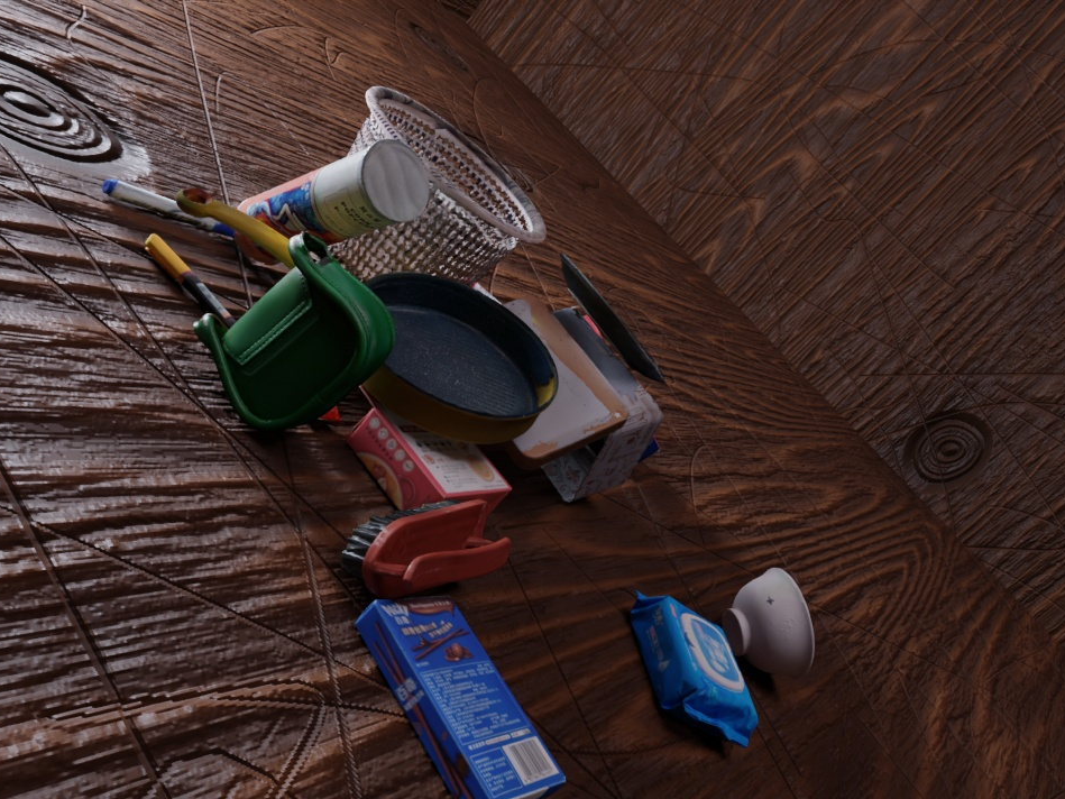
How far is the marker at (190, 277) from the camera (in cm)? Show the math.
Opposite edges: (147, 237), (232, 324)
True span across the view ≈ 10.3 cm
Apparent span = sqrt((232 - 147)^2 + (324 - 237)^2) = 122 px
Focal length ≈ 1030 px
Distance from the camera = focal length * true span / apparent span = 1030 * 10.3 / 122 = 87.0 cm
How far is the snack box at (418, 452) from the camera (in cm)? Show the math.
Opposite edges: (349, 433), (497, 504)
True span across the view ≈ 14.3 cm
Apparent span = sqrt((497 - 349)^2 + (504 - 433)^2) = 164 px
Distance from the camera = focal length * true span / apparent span = 1030 * 14.3 / 164 = 89.8 cm
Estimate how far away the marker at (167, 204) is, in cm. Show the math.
Opposite edges: (102, 185), (233, 231)
True span across the view ≈ 12.8 cm
Apparent span = sqrt((233 - 102)^2 + (231 - 185)^2) = 139 px
Distance from the camera = focal length * true span / apparent span = 1030 * 12.8 / 139 = 94.8 cm
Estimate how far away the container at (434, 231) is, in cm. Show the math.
Opposite edges: (348, 244), (488, 244)
True span across the view ≈ 16.4 cm
Apparent span = 488 - 348 = 140 px
Distance from the camera = focal length * true span / apparent span = 1030 * 16.4 / 140 = 120.7 cm
